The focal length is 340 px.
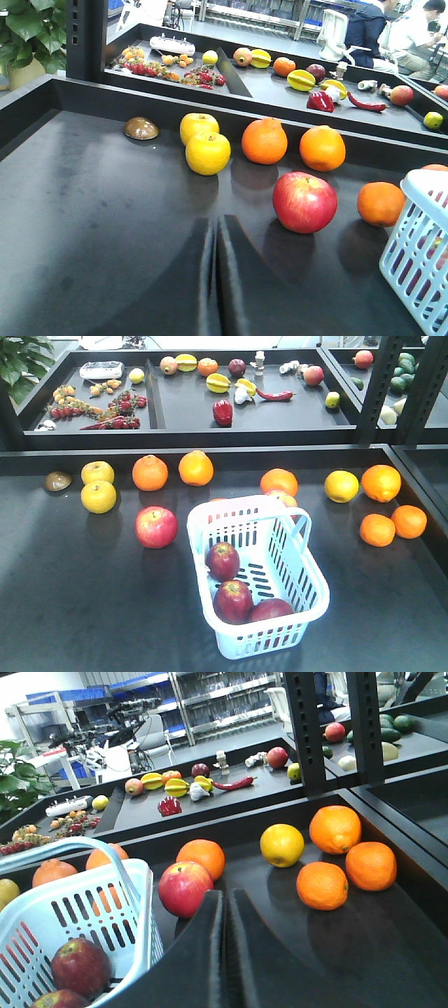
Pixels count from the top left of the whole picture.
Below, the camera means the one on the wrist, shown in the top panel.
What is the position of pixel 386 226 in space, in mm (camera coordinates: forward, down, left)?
(582, 121, -284)

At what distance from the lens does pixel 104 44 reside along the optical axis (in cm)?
79.6

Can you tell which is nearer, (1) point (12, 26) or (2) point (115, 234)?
(2) point (115, 234)

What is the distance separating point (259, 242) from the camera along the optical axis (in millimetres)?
514

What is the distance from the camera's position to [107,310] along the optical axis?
1.213 ft

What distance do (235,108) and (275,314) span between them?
83.4cm

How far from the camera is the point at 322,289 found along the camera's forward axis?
0.460 meters

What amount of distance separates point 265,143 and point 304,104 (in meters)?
0.526

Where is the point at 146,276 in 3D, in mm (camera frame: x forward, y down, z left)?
(418, 149, 85)

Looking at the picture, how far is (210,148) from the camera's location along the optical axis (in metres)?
0.616

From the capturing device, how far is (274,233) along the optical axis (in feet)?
1.771

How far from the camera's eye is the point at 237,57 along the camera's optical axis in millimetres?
1424

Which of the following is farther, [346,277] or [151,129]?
[151,129]

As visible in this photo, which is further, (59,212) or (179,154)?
(179,154)

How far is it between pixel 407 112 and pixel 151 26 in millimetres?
1086

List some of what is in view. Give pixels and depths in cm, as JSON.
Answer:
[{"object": "dark worktop", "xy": [84, 231], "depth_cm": 46.1}]

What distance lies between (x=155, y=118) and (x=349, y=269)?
49.3 centimetres

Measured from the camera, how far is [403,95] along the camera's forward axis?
132.0 cm
